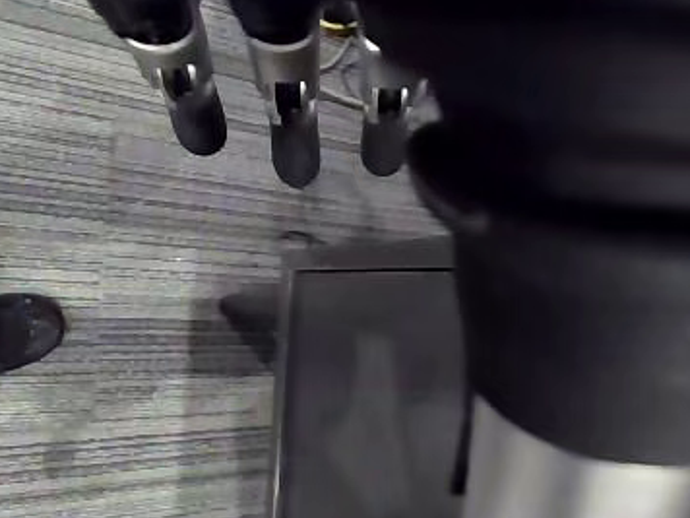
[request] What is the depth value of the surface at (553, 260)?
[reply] About 6.7 cm from the camera.
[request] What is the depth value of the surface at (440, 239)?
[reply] About 28.6 cm from the camera.
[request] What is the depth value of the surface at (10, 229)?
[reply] About 52.5 cm from the camera.
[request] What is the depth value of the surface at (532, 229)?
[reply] About 6.7 cm from the camera.
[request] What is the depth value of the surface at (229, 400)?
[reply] About 61.8 cm from the camera.
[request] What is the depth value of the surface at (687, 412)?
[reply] About 7.2 cm from the camera.
